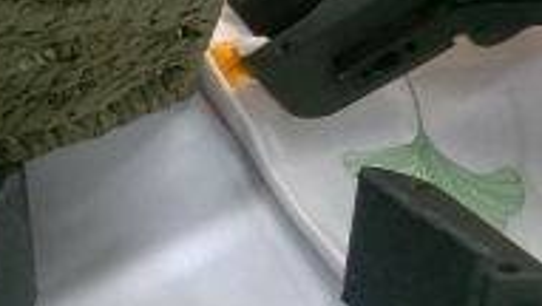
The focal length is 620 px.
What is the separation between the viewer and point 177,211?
138 millimetres

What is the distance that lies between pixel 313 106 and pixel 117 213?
53 millimetres

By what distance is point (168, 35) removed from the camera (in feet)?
0.433

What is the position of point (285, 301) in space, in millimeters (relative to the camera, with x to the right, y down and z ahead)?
(3, 32, 134)

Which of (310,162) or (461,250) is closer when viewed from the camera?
(461,250)

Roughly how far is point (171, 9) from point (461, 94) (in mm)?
95

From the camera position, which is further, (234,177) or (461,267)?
(234,177)

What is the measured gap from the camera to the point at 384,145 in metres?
0.167

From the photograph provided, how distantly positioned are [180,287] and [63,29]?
57mm

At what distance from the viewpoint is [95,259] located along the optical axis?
12.5 cm

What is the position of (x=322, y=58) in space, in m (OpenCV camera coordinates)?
(0.010, -0.021, 0.145)

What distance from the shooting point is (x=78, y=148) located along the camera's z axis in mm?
138

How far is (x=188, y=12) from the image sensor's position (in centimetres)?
12.8

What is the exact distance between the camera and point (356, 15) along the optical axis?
0.456ft

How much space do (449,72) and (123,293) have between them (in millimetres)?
115

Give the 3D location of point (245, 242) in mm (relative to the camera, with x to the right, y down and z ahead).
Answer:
(-6, 20, 139)

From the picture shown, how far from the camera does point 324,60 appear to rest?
14.5 centimetres

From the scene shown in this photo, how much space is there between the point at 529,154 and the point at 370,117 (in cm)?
4.6

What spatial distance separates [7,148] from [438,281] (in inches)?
3.43

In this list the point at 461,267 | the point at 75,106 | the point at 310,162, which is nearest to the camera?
the point at 461,267

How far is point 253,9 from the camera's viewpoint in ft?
0.532

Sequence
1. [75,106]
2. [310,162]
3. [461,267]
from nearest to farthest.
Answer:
[461,267] < [75,106] < [310,162]

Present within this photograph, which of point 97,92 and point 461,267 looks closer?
point 461,267
